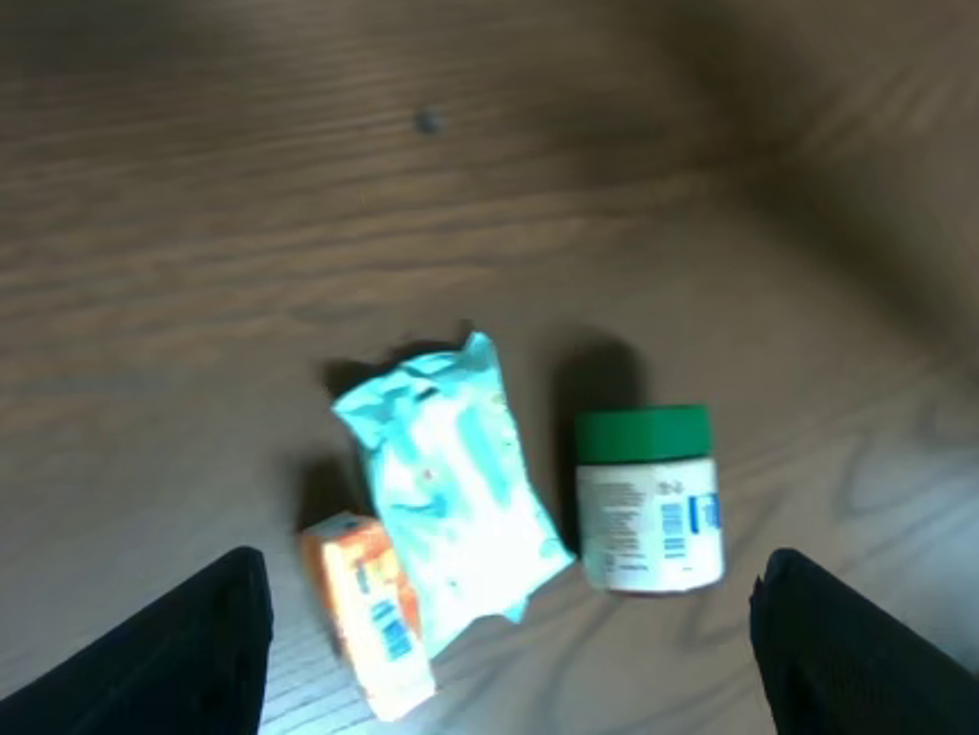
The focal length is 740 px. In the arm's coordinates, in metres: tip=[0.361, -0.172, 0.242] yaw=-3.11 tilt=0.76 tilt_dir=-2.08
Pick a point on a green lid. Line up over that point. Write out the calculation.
Green lid: at (654, 433)
Going straight down, the gripper lands at: (253, 495)
Offset right in the picture ≈ 0.164 m
Offset up in the picture ≈ 0.029 m
Picture right, in the arm's axes = (cos(yaw), sin(yaw)) = (cos(-3.11), sin(-3.11)) = (-1.000, -0.032)
Picture up, in the arm's axes = (-sin(yaw), cos(yaw)) = (0.032, -1.000)
Move = offset right · picture right + offset up · picture up = 0.164 · (-1.000, -0.032) + 0.029 · (0.032, -1.000) = (-0.163, -0.034) m
Goal = tip + move = (0.361, -0.172) + (-0.163, -0.034) = (0.198, -0.206) m
Length of the move = √((-0.163)² + (-0.034)²) = 0.167 m
Already lined up (within 0.02 m)? 0.167 ≥ 0.02, so no
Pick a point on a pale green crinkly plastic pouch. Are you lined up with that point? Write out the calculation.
Pale green crinkly plastic pouch: at (428, 417)
Going straight down, the gripper lands at: (253, 495)
Offset right in the picture ≈ 0.070 m
Offset up in the picture ≈ 0.035 m
Picture right, in the arm's axes = (cos(yaw), sin(yaw)) = (cos(-3.11), sin(-3.11)) = (-1.000, -0.032)
Picture up, in the arm's axes = (-sin(yaw), cos(yaw)) = (0.032, -1.000)
Move = offset right · picture right + offset up · picture up = 0.070 · (-1.000, -0.032) + 0.035 · (0.032, -1.000) = (-0.069, -0.037) m
Goal = tip + move = (0.361, -0.172) + (-0.069, -0.037) = (0.292, -0.209) m
Length of the move = √((-0.069)² + (-0.037)²) = 0.078 m
Lined up (within 0.02 m)? 0.078 ≥ 0.02, so no
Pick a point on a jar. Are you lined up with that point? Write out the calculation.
Jar: at (650, 519)
Going straight down, the gripper lands at: (253, 495)
Offset right in the picture ≈ 0.163 m
Offset up in the picture ≈ -0.010 m
Picture right, in the arm's axes = (cos(yaw), sin(yaw)) = (cos(-3.11), sin(-3.11)) = (-1.000, -0.032)
Picture up, in the arm's axes = (-sin(yaw), cos(yaw)) = (0.032, -1.000)
Move = offset right · picture right + offset up · picture up = 0.163 · (-1.000, -0.032) + (-0.010) · (0.032, -1.000) = (-0.163, 0.005) m
Goal = tip + move = (0.361, -0.172) + (-0.163, 0.005) = (0.198, -0.167) m
Length of the move = √((-0.163)² + 0.005²) = 0.163 m
Lined up (within 0.02 m)? 0.163 ≥ 0.02, so no
